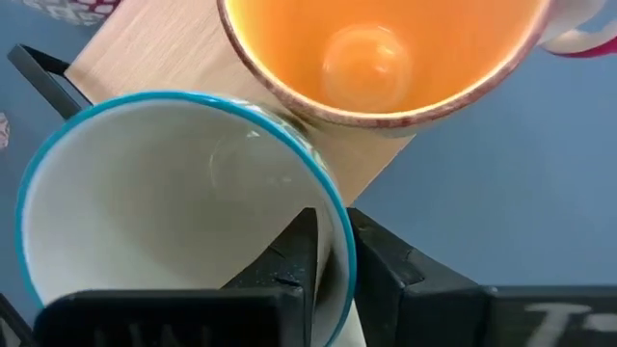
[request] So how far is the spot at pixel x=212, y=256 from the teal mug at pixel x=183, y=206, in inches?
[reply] My estimate is 1.0 in.
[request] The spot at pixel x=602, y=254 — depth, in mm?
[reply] The depth is 287 mm.
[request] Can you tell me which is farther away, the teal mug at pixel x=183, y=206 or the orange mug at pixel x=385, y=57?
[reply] The orange mug is further.
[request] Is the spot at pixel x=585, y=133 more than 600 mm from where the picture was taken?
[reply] no
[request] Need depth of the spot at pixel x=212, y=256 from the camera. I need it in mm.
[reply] 139 mm from the camera.
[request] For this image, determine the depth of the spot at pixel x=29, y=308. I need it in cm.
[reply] That's 38.0 cm.
